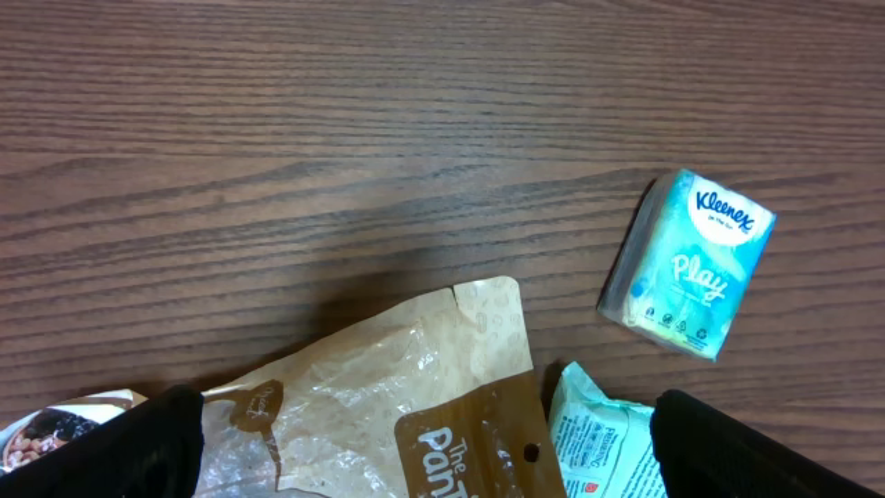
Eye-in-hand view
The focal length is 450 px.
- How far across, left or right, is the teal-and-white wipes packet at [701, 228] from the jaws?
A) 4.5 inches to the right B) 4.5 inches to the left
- A
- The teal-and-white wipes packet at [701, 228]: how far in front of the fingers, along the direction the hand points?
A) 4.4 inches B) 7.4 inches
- A
